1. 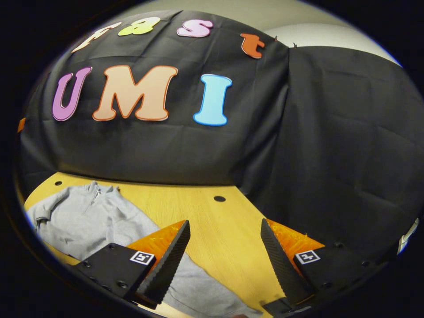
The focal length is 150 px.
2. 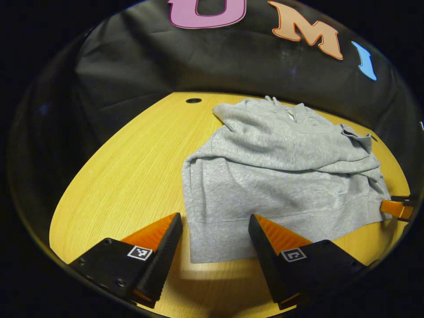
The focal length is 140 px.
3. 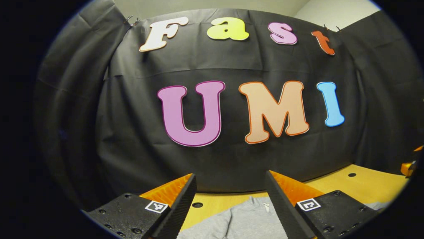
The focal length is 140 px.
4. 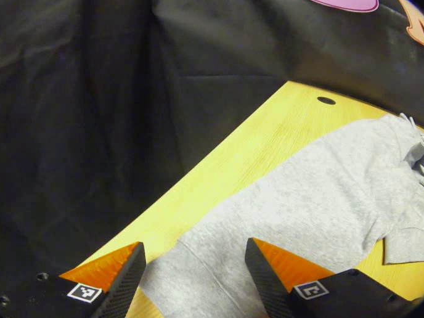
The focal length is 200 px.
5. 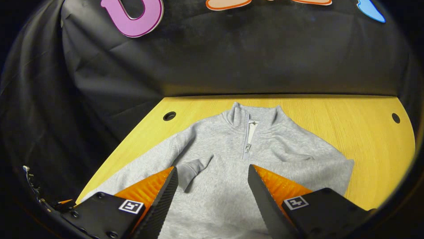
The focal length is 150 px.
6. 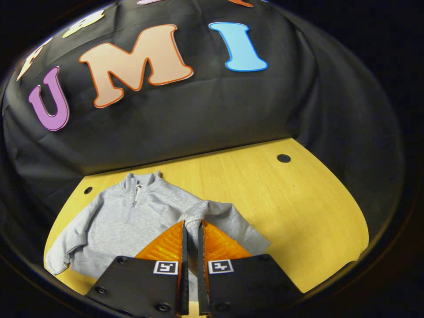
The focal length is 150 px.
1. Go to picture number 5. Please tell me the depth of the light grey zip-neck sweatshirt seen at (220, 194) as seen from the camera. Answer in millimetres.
249 millimetres.
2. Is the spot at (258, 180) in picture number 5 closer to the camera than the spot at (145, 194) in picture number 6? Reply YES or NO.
YES.
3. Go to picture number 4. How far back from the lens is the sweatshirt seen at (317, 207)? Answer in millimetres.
192 millimetres.
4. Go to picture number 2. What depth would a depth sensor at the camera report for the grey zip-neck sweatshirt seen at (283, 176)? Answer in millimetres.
187 millimetres.
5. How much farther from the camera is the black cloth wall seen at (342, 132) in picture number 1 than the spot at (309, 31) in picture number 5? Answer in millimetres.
224 millimetres.
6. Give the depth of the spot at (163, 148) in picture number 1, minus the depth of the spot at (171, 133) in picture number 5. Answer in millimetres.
191 millimetres.
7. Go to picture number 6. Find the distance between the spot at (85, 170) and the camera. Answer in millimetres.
526 millimetres.
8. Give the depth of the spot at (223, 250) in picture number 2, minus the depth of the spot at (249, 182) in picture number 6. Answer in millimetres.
-313 millimetres.
